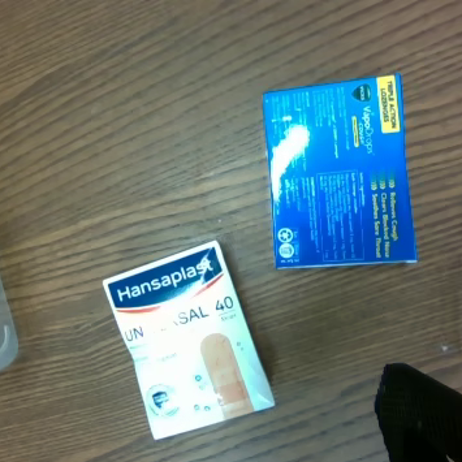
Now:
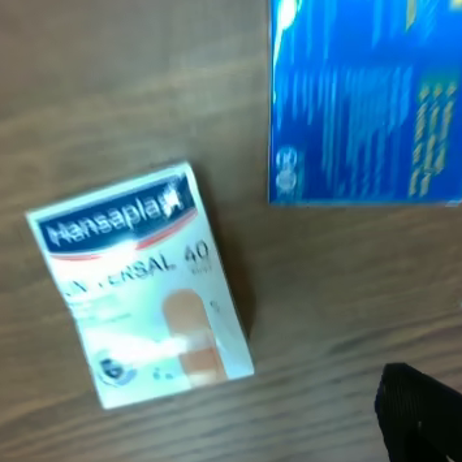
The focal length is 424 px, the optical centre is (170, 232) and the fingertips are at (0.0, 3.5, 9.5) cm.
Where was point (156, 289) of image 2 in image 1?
[195, 334]
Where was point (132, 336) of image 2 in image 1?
[177, 372]
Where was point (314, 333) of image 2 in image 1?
[324, 378]
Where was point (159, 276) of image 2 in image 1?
[197, 323]
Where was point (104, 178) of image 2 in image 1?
[156, 257]
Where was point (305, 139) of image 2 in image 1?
[297, 222]
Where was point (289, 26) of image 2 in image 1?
[279, 149]
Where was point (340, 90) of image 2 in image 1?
[317, 187]
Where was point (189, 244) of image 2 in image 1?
[219, 298]
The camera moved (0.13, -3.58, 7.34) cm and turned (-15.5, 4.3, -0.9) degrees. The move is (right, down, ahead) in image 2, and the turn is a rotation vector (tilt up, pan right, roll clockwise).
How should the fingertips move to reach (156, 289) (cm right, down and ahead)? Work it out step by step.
Match in image 1: (195, 334)
Lens distortion: small
Without the rotation = (195, 334) rotated by (15.5, -4.3, 0.9) degrees = (162, 217)
Disparity in y = 217 - 289 = -72 px
Pixels from centre = 217 - 232 = -15 px
Depth = (focal length · move down - pixels from centre · move ahead) / disparity = (424 · (-3.58) - (-15) · 7.34) / (-72) = (-1517.92 - (-110.1)) / (-72) = -1407.82 / (-72) = 19.6 cm
Right of the camera = (x - centre x) · depth / focal length = (156 - 170) · 19.6 / 424 = -0.6 cm
Down from the camera = (y - centre y) · depth / focal length = (289 - 232) · 19.6 / 424 = 2.6 cm
From the fingertips = (right, down, depth) - fingertips = (-0.6, 2.6, 19.6) - (0.0, 3.5, 9.5) = (-0.6, -0.9, 10.1) cm
If I closed now, would that point be between the fingertips? no
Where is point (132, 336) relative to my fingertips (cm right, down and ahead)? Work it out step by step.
Match in image 1: (177, 372)
Lens distortion: small
Without the rotation = (177, 372) rotated by (15.5, -4.3, 0.9) degrees = (144, 252)
Disparity in y = 252 - 336 = -84 px
Pixels from centre = 252 - 232 = 20 px
Depth = (focal length · move down - pixels from centre · move ahead) / disparity = (424 · (-3.58) - 20 · 7.34) / (-84) = (-1517.92 - 146.8) / (-84) = -1664.72 / (-84) = 19.8 cm
Right of the camera = (x - centre x) · depth / focal length = (132 - 170) · 19.8 / 424 = -1.8 cm
Down from the camera = (y - centre y) · depth / focal length = (336 - 232) · 19.8 / 424 = 4.9 cm
From the fingertips = (right, down, depth) - fingertips = (-1.8, 4.9, 19.8) - (0.0, 3.5, 9.5) = (-1.8, 1.4, 10.3) cm
If I closed now, would that point be between the fingertips? no
